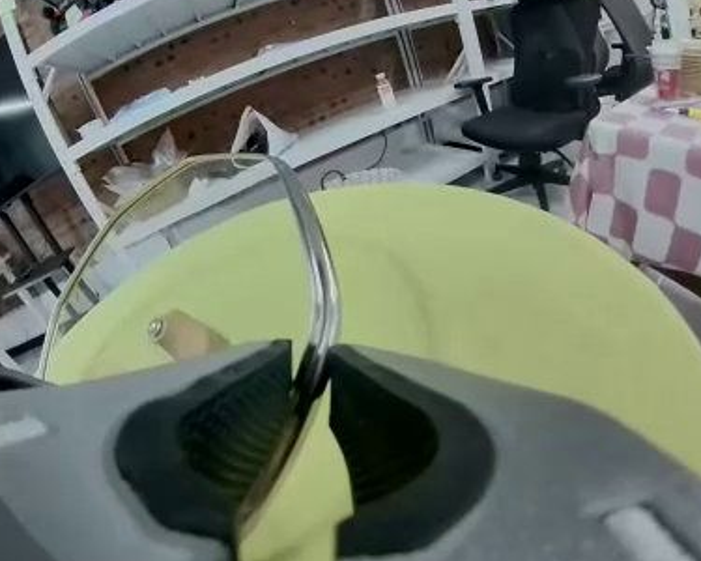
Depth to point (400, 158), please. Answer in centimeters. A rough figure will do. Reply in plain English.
It's 184 cm away.
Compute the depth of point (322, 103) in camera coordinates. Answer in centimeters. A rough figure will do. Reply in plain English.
It's roughly 158 cm from the lens.
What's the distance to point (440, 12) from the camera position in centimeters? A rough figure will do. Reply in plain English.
97 cm from the camera.
